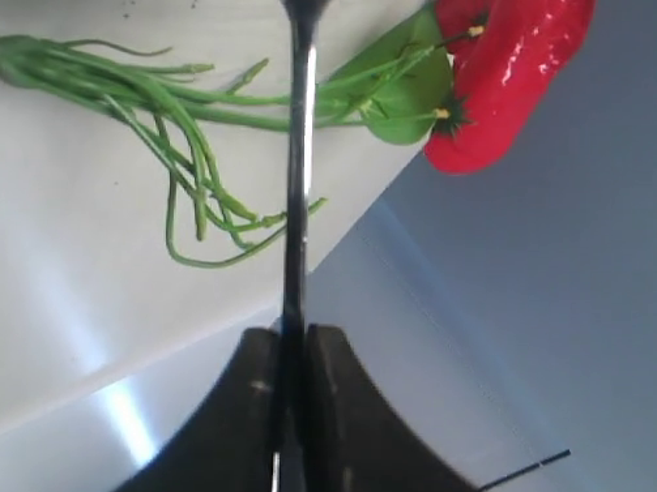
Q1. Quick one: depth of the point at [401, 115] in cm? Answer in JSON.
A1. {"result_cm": 32.7}

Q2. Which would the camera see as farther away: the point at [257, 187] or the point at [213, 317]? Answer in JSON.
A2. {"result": "point at [213, 317]"}

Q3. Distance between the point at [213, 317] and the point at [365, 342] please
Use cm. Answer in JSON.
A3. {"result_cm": 55.7}

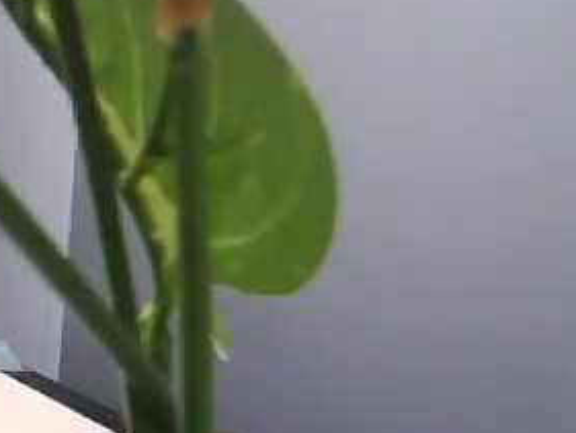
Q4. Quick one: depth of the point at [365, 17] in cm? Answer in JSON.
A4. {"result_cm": 67.2}

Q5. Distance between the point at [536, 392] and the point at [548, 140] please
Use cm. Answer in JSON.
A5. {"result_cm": 15.1}

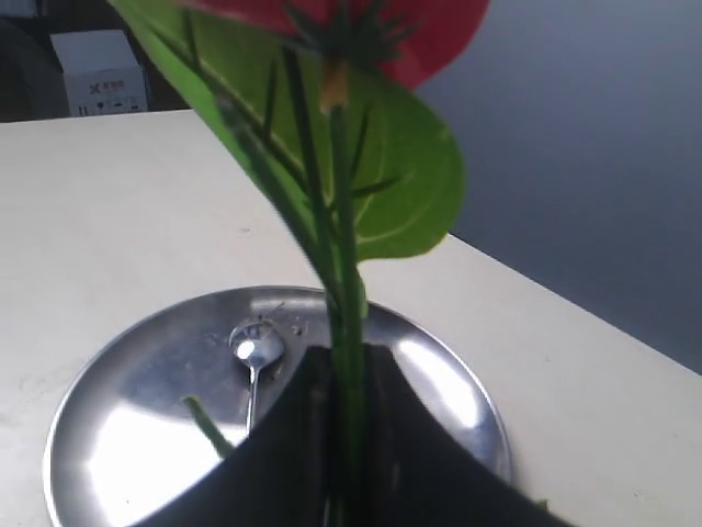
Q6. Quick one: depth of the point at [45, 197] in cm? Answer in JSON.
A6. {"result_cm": 55.7}

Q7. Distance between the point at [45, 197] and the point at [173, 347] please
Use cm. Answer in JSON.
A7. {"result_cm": 29.0}

